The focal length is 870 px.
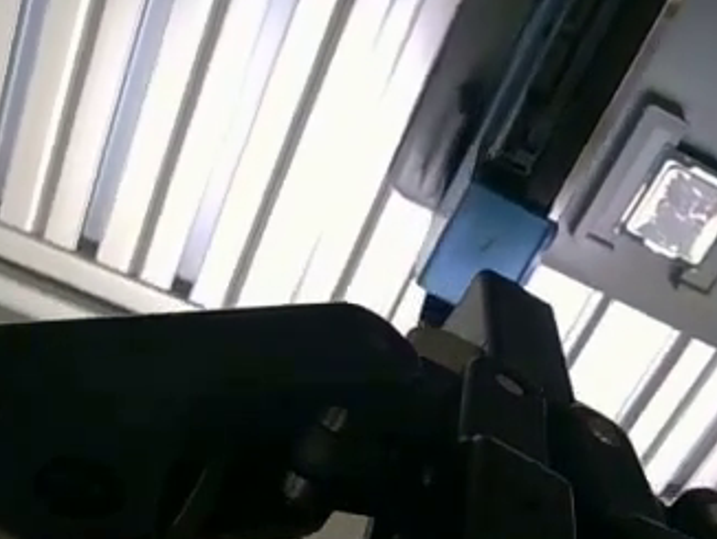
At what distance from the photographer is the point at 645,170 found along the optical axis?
12.18 inches

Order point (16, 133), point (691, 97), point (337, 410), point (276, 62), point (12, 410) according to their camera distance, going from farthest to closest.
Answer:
point (16, 133) > point (276, 62) > point (691, 97) > point (337, 410) > point (12, 410)

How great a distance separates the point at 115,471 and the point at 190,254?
0.962 ft

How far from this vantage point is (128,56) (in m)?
0.336

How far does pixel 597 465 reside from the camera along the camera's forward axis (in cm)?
10.9

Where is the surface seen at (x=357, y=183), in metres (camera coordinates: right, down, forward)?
(0.000, -0.032, 0.343)

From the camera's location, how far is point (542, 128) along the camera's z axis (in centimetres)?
17.5

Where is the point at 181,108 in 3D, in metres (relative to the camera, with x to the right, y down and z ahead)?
(-0.065, -0.059, 0.341)

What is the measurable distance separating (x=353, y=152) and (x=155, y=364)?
0.253 meters

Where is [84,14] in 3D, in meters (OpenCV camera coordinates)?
(-0.096, -0.090, 0.333)

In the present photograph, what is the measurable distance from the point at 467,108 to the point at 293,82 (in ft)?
0.211

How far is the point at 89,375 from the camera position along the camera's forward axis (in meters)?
0.087

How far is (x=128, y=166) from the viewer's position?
0.353m

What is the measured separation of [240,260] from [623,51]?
8.72 inches

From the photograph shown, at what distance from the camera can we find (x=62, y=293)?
14.97 inches

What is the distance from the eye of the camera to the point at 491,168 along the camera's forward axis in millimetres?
179

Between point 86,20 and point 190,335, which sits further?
point 86,20

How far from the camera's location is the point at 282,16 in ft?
1.059

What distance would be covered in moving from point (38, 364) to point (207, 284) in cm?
28.5

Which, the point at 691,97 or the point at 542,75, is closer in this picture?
the point at 542,75

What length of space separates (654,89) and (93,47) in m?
0.203

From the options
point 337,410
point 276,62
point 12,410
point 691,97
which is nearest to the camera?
point 12,410

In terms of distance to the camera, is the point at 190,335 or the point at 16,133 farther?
the point at 16,133
